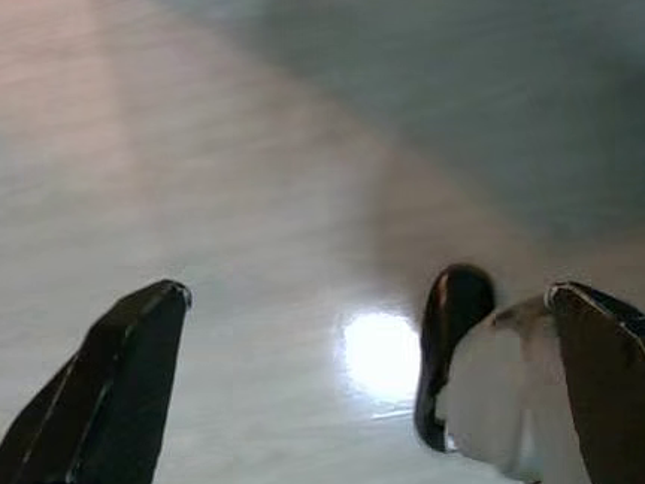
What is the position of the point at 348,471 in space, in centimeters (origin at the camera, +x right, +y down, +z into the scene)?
(2.7, 23.6, 62.5)

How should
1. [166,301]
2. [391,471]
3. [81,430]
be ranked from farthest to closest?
[391,471]
[166,301]
[81,430]

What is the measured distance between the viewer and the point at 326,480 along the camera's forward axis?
0.628 meters

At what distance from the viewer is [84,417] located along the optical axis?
74 mm

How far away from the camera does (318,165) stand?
1.991 feet

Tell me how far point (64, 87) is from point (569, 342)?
2.107 feet

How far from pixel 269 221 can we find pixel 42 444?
55.2 centimetres

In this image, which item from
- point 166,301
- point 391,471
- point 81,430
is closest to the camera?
point 81,430

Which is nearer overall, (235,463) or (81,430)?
(81,430)

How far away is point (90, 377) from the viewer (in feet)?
0.261

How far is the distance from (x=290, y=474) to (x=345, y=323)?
169mm

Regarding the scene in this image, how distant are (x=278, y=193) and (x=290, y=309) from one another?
0.391 ft

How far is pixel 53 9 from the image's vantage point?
0.635 metres

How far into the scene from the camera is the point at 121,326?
0.088m

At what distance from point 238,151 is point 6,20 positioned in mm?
285

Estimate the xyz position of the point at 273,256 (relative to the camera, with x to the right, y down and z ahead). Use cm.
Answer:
(-5.0, 1.5, 62.4)

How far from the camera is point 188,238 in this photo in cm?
63.7

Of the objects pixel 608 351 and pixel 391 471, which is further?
pixel 391 471

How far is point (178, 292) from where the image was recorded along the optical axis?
0.105 meters

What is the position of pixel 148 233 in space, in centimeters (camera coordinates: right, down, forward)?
(-18.2, -0.9, 64.1)

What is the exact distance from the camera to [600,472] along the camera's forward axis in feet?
0.296

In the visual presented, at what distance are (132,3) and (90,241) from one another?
250mm

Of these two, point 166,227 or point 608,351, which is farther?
point 166,227
